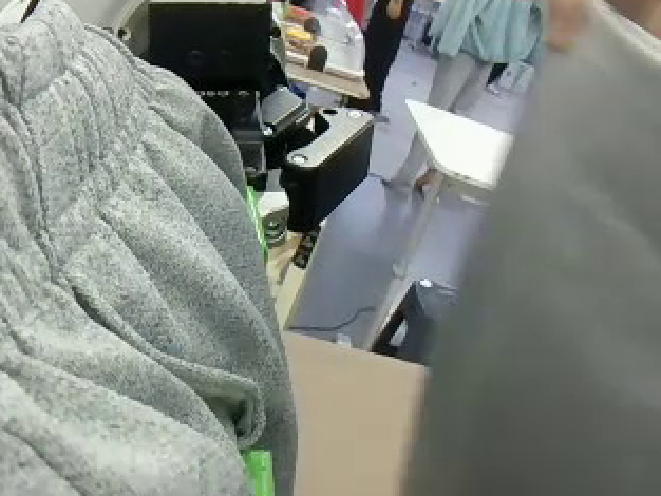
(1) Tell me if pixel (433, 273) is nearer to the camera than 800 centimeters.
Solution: yes
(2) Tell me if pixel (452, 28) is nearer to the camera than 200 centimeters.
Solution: no
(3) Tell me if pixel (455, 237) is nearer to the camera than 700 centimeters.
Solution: yes
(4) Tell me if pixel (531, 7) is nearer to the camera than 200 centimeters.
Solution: no
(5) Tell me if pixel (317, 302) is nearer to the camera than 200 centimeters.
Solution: no
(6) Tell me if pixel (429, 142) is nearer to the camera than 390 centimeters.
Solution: yes
